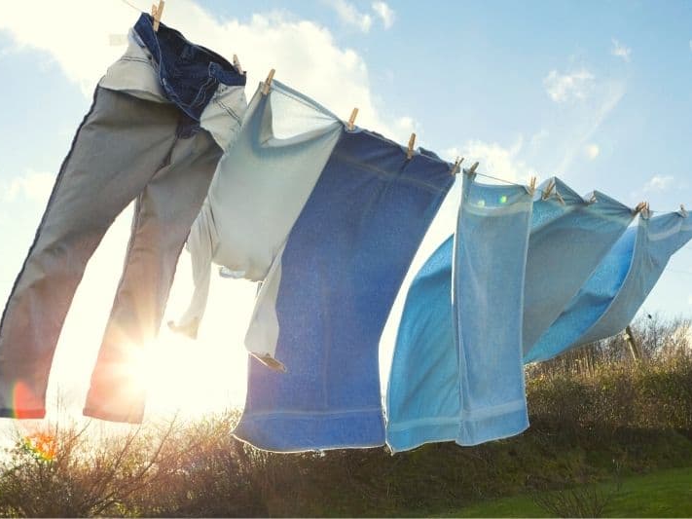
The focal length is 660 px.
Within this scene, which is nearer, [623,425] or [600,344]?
[623,425]

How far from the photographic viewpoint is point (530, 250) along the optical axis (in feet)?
12.2

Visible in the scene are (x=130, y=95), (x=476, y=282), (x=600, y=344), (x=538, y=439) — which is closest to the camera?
(x=130, y=95)

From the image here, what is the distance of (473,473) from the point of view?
9855mm

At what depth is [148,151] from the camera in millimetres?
2574

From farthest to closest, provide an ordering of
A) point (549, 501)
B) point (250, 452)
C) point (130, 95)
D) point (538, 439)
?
point (538, 439)
point (250, 452)
point (549, 501)
point (130, 95)

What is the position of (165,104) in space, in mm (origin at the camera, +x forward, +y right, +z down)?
(2633, -712, -613)

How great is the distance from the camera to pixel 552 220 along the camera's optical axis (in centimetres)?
369

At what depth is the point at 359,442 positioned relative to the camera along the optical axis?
3173 millimetres

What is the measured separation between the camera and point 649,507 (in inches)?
272

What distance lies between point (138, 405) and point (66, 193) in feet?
2.65

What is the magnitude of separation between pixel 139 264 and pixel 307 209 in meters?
0.90

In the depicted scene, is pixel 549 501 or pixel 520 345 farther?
pixel 549 501

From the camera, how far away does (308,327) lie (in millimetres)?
3175

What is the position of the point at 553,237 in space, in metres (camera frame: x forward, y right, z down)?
(3.74, 1.18, -0.13)

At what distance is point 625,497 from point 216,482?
4.94 metres

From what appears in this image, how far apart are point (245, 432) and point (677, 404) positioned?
11.8 meters

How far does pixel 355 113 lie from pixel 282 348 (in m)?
1.15

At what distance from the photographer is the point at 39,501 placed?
6129 millimetres

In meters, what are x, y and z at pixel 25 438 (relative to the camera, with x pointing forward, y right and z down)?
(6.49, -3.10, 1.74)

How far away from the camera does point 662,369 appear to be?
42.0 ft

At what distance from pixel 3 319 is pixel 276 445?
131cm

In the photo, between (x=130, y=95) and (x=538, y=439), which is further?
(x=538, y=439)
